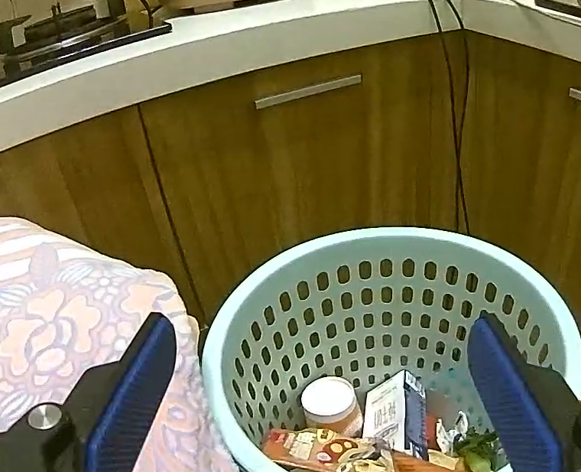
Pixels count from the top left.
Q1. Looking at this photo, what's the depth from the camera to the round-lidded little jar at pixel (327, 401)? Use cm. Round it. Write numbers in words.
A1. Forty-three centimetres

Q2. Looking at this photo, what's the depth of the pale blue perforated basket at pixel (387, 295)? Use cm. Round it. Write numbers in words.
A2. Forty-five centimetres

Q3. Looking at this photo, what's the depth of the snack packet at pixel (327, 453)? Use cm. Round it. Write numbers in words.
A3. Thirty-five centimetres

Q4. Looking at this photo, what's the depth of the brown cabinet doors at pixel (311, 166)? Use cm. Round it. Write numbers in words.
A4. Sixty-one centimetres

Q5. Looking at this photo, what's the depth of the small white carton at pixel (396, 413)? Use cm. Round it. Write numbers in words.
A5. Forty-three centimetres

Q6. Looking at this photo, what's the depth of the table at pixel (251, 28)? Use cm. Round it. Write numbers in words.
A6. Forty-seven centimetres

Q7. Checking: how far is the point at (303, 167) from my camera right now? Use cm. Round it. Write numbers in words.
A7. Sixty centimetres

